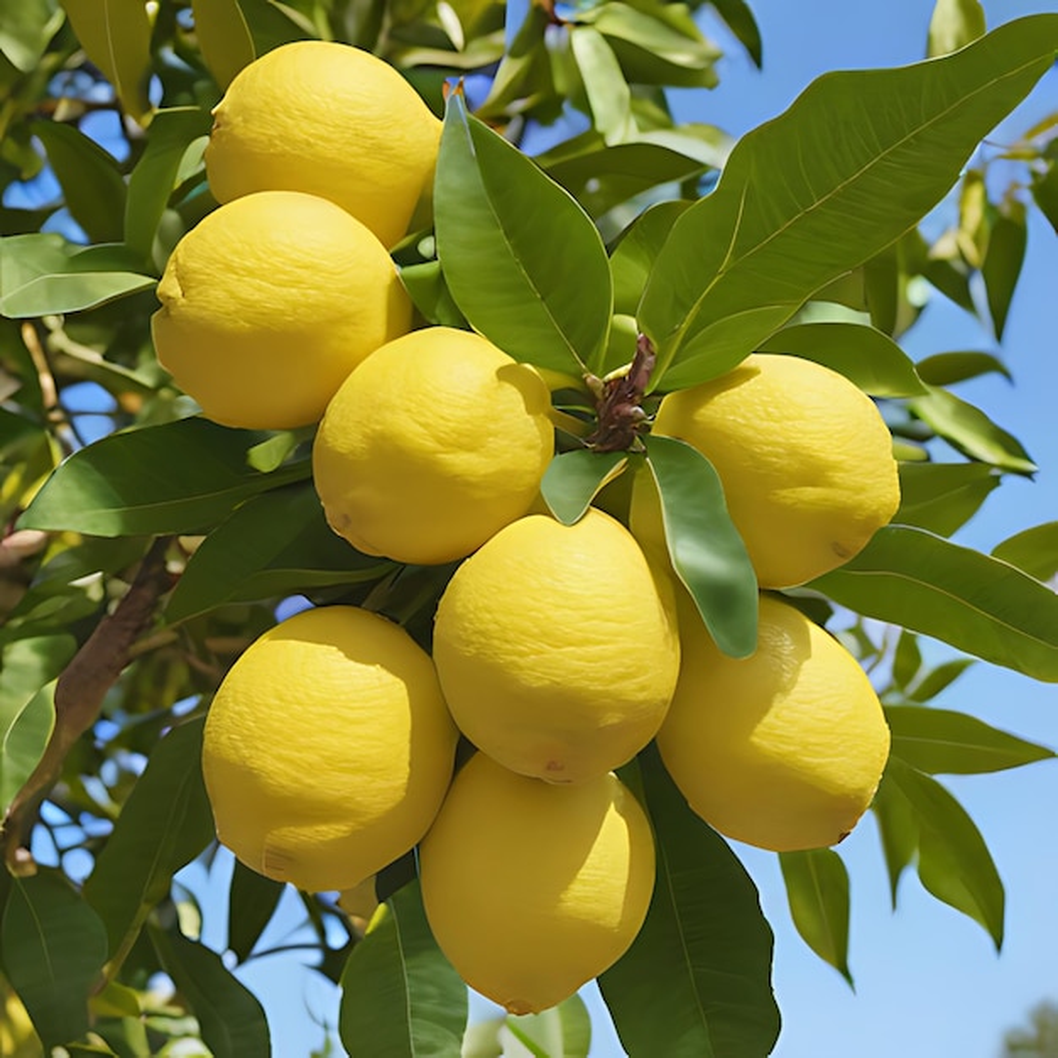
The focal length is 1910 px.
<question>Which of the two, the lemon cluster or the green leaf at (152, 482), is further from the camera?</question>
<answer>the green leaf</answer>
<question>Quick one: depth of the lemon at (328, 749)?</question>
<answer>49.4 centimeters</answer>
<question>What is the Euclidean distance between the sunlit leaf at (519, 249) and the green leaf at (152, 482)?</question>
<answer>14.0 centimeters</answer>
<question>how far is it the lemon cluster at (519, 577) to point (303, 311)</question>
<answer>9.9 centimeters</answer>
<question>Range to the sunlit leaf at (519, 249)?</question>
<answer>51.9 centimeters</answer>
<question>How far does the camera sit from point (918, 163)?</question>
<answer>49.3 centimeters</answer>
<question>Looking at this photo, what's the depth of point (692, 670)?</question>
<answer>51.4 centimeters</answer>
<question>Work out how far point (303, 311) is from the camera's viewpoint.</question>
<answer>51.7 centimeters</answer>
